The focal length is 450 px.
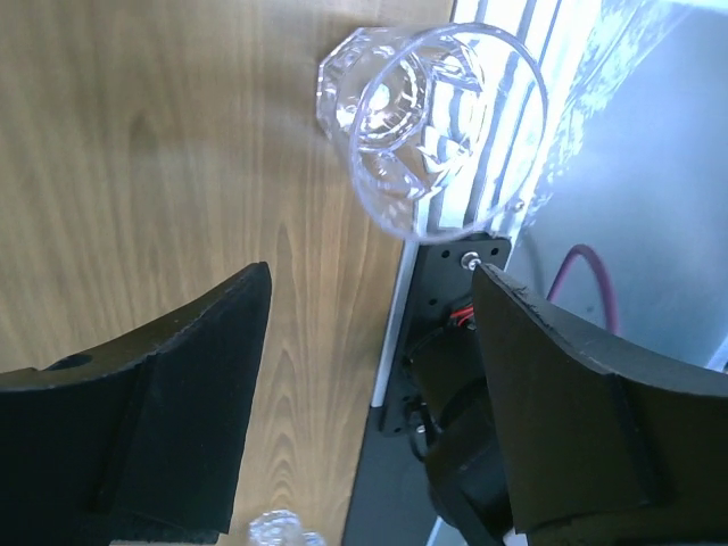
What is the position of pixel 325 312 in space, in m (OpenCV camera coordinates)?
(-0.027, 0.015, 0.300)

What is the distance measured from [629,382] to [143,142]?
241 millimetres

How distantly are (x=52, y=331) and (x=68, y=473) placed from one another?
23.0 cm

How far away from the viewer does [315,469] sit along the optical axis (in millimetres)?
349

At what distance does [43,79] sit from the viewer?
0.204 metres

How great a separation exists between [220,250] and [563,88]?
0.813 ft

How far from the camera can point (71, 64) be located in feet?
0.672

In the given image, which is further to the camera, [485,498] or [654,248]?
[654,248]

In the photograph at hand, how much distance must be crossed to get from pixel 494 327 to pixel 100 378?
3.70 inches

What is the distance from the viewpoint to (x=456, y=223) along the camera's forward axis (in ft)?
0.994

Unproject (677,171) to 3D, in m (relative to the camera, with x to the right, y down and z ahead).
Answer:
(0.253, -0.098, 0.352)

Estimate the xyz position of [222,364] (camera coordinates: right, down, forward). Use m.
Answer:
(-0.035, 0.018, 0.109)

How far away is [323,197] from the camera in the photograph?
0.886 ft

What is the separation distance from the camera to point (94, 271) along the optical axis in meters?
0.242

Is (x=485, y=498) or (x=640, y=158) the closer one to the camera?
(x=485, y=498)

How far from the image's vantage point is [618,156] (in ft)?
1.076

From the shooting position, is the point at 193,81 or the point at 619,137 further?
the point at 619,137

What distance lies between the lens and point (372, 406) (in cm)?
34.7

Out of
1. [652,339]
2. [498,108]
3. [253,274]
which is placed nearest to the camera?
[253,274]

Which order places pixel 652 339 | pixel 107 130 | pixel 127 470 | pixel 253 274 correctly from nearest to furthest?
pixel 127 470
pixel 253 274
pixel 107 130
pixel 652 339

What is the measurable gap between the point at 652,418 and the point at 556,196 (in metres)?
0.298

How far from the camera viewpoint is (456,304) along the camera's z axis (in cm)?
32.5

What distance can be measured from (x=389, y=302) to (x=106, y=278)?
176mm
